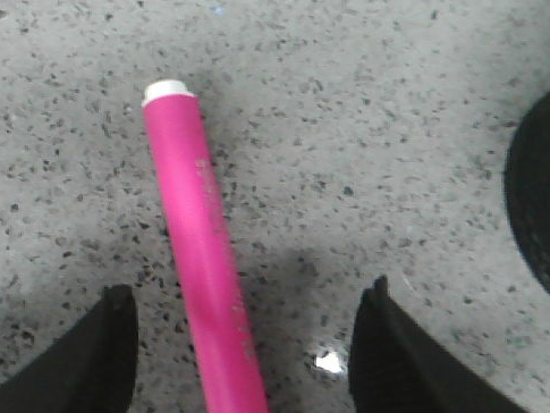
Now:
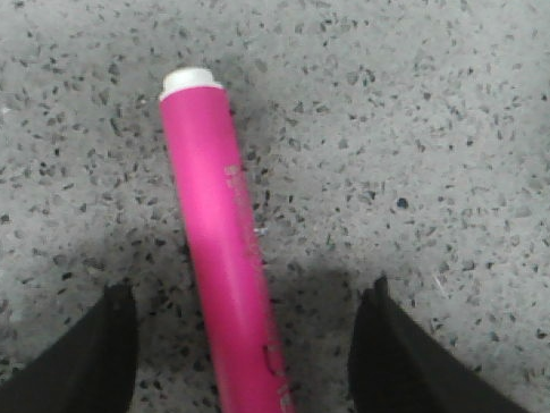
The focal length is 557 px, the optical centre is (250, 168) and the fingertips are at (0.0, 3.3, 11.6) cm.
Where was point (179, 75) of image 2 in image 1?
[158, 86]
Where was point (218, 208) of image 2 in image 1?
[191, 194]
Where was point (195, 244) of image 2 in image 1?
[174, 229]
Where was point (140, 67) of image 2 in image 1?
[125, 81]
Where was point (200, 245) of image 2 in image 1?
[178, 229]
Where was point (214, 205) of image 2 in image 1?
[188, 192]
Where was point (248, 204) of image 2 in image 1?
[218, 194]
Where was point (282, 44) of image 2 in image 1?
[245, 60]
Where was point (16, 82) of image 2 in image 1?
[22, 94]
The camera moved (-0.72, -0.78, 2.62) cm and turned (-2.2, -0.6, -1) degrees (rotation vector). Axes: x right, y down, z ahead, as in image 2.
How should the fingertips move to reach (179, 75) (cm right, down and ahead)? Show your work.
Match in image 1: (158, 86)
Lens distortion: small
Without the rotation = (158, 86) rotated by (2.2, 0.6, 1) degrees = (165, 63)
Parallax in x = 165 - 179 = -14 px
Pixels from centre = 165 - 250 = -85 px
Depth = (focal length * move right - pixels from centre * move ahead) / parallax = (557 * (-0.72) - (-85) * 2.62) / (-14) = (-401.04 - (-222.7)) / (-14) = -178.34 / (-14) = 12.7 cm
Right of the camera = (x - centre x) * depth / focal length = (179 - 250) * 12.7 / 557 = -1.6 cm
Down from the camera = (y - centre y) * depth / focal length = (75 - 168) * 12.7 / 557 = -2.1 cm
Offset = (right, down, depth) - fingertips = (-1.6, -2.1, 12.7) - (0.0, 3.3, 11.6) = (-1.6, -5.4, 1.1) cm
Between the fingers? no
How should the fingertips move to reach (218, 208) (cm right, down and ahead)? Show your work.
Match in image 1: (191, 194)
Lens distortion: small
Without the rotation = (191, 194) rotated by (2.2, 0.6, 1) degrees = (197, 172)
Parallax in y = 172 - 208 = -36 px
Pixels from centre = 172 - 168 = 4 px
Depth = (focal length * move down - pixels from centre * move ahead) / parallax = (557 * (-0.78) - 4 * 2.62) / (-36) = (-434.46 - 10.48) / (-36) = -444.94 / (-36) = 12.4 cm
Right of the camera = (x - centre x) * depth / focal length = (218 - 250) * 12.4 / 557 = -0.7 cm
Down from the camera = (y - centre y) * depth / focal length = (208 - 168) * 12.4 / 557 = 0.9 cm
Offset = (right, down, depth) - fingertips = (-0.7, 0.9, 12.4) - (0.0, 3.3, 11.6) = (-0.7, -2.4, 0.8) cm
Between the fingers? no
